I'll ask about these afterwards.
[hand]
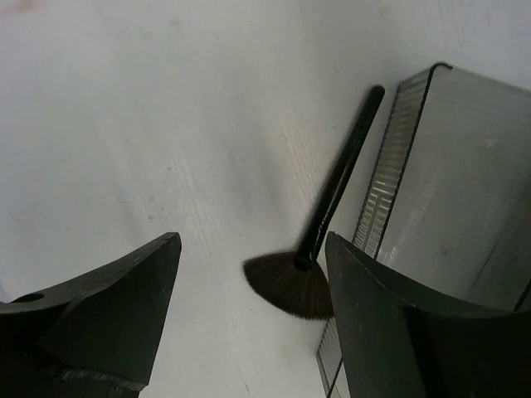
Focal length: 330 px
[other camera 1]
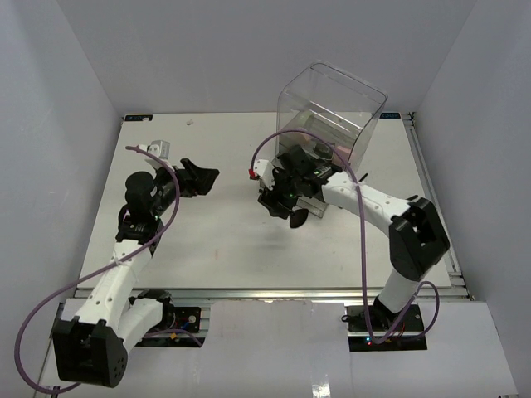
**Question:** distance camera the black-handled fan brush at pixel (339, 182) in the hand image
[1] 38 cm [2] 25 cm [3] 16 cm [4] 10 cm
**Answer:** 2

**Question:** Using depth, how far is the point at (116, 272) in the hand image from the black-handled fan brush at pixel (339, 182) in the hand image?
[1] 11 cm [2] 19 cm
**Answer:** 2

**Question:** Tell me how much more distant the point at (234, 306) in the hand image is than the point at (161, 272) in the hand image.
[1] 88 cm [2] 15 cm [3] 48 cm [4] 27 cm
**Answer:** 2

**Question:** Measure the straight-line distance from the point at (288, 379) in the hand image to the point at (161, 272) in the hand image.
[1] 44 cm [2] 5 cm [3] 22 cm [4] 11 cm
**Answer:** 3

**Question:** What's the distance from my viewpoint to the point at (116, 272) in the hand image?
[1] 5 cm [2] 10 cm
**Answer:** 2

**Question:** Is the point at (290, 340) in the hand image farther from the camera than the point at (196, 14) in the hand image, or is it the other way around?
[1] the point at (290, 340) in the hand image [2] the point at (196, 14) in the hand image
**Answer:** 1

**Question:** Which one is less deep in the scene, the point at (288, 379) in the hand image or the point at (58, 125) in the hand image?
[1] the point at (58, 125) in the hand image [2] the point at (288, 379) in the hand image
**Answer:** 1

